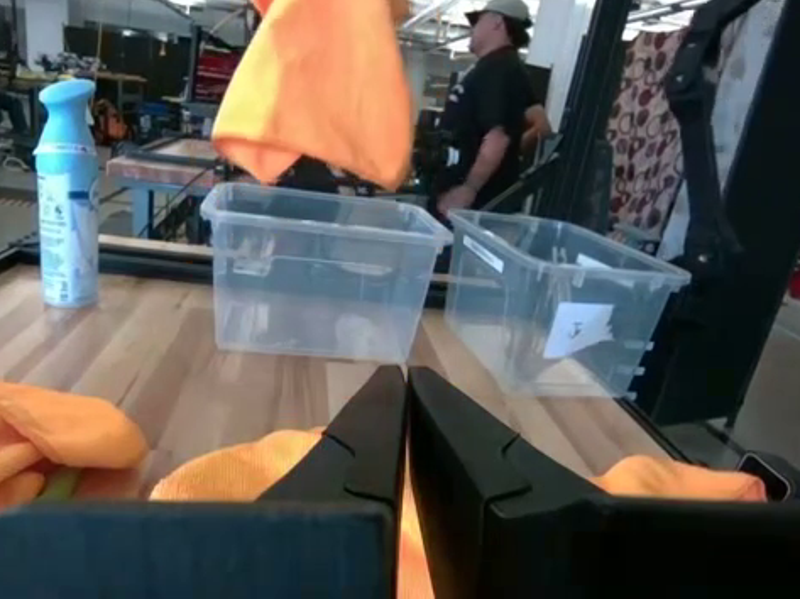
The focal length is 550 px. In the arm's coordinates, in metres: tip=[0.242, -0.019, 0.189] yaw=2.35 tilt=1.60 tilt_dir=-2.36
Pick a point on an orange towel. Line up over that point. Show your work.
Orange towel: pixel (237, 472)
Going straight down, the gripper lands: below the image
Offset right in the image ≈ -0.063 m
Offset up in the image ≈ 0.176 m
Image right, in the arm's axes = (cos(yaw), sin(yaw)) = (cos(2.35), sin(2.35)) = (-0.703, 0.711)
Image up, in the arm's axes = (-sin(yaw), cos(yaw)) = (-0.711, -0.703)
Move = offset right × image right + offset up × image up = -0.063 × (-0.703, 0.711) + 0.176 × (-0.711, -0.703) = (-0.081, -0.169) m
Goal = tip + move = (0.242, -0.019) + (-0.081, -0.169) = (0.161, -0.188) m
Distance to move = √((-0.081)² + (-0.169)²) = 0.187 m
Already lined up (within 0.02 m)? 0.187 ≥ 0.02, so no
